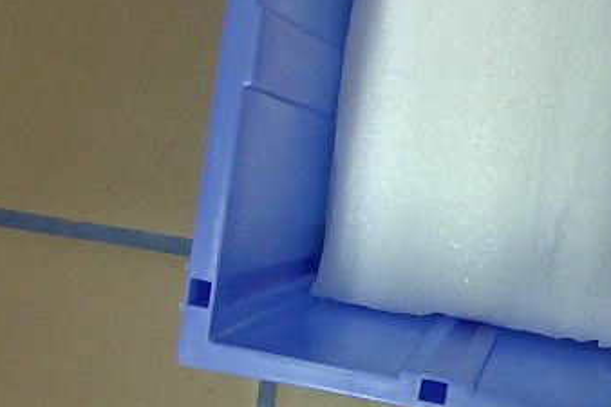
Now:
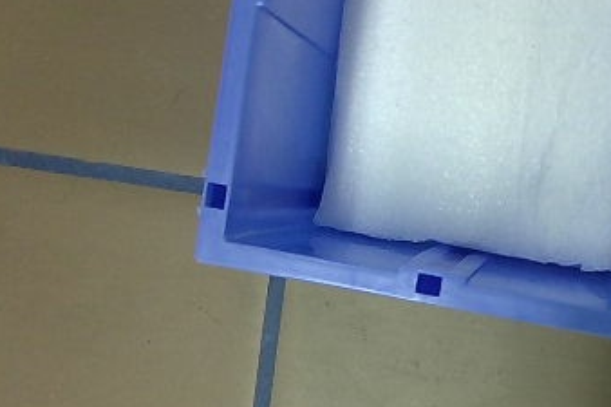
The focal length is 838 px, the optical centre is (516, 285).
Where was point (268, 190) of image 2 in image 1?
[258, 274]
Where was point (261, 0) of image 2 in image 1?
[248, 79]
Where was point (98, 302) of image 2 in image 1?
[83, 370]
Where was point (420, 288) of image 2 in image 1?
[423, 395]
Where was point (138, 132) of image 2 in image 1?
[124, 191]
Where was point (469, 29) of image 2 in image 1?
[478, 88]
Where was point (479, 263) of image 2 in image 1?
[490, 343]
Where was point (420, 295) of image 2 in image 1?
[423, 403]
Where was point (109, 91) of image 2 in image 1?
[93, 146]
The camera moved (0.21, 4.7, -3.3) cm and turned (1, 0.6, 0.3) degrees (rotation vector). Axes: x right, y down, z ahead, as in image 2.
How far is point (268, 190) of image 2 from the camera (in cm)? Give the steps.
Match in image 1: (258, 274)
Lens distortion: small
With the camera's turn undone = (258, 274) rotated by (-1, -0.6, -0.3) degrees = (248, 290)
Shift in y = 290 - 190 = 100 px
Pixels from centre = 290 - 285 = 5 px
Depth = (focal length · move down - pixels from centre · move ahead) / shift = (838 · 4.7 - 5 · (-3.3)) / 100 = (3938.6 - (-16.5)) / 100 = 3955.1 / 100 = 39.6 cm
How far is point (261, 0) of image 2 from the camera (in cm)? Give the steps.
Match in image 1: (248, 79)
Lens distortion: small
With the camera's turn undone = (248, 79) rotated by (-1, -0.6, -0.3) degrees = (238, 95)
Shift in y = 95 - 0 = 95 px
Pixels from centre = 95 - 285 = -190 px
Depth = (focal length · move down - pixels from centre · move ahead) / shift = (838 · 4.7 - (-190) · (-3.3)) / 95 = (3938.6 - 627) / 95 = 3311.6 / 95 = 34.9 cm
